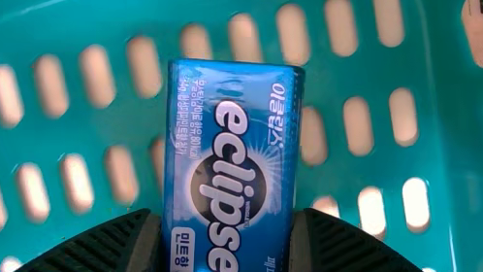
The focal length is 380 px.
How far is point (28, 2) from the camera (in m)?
0.13
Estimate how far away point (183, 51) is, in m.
0.14
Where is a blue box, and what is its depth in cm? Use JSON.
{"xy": [233, 112], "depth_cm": 10.7}
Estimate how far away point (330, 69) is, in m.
0.14
